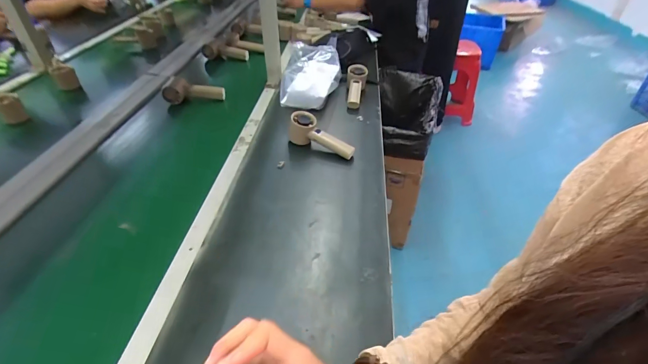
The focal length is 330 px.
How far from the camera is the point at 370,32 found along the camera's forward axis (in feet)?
4.184

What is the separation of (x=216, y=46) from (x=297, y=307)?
0.900m

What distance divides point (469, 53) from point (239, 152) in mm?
1925

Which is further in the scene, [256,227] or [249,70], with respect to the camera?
[249,70]

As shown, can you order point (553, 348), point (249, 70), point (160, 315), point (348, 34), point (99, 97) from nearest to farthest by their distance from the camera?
point (553, 348)
point (160, 315)
point (249, 70)
point (348, 34)
point (99, 97)

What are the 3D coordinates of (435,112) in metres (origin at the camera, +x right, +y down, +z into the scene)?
(0.405, -0.253, 1.202)

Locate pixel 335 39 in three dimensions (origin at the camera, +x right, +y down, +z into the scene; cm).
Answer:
(3.6, -45.0, 103.7)

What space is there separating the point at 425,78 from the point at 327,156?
0.821 m

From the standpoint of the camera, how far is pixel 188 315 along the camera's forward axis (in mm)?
457

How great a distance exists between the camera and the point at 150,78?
3.152ft

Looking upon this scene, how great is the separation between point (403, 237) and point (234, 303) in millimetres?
1026

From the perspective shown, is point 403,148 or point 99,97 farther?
point 99,97

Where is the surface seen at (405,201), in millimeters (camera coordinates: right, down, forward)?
(318, 76, 1279)

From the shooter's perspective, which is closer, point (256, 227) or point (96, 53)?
point (256, 227)

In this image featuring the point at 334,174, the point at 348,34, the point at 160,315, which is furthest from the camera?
the point at 348,34

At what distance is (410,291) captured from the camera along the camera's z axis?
1.448 m

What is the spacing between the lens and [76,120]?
1.110 m

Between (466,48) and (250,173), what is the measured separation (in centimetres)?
195.0

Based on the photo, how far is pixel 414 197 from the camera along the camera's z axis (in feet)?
4.124

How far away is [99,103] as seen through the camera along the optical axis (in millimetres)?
1679

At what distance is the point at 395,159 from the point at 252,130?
0.534 m

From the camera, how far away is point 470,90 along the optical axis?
2.144 metres

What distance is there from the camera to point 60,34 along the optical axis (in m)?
1.316
